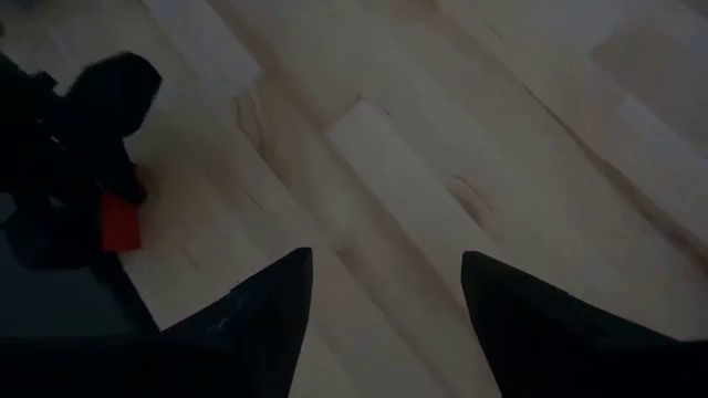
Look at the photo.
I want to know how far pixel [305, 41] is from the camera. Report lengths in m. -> About 0.297 m
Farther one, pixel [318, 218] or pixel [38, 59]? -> Pixel [38, 59]
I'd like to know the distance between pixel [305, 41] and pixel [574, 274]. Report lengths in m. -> About 0.266 m
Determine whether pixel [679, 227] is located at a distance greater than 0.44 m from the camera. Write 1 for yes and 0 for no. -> 0
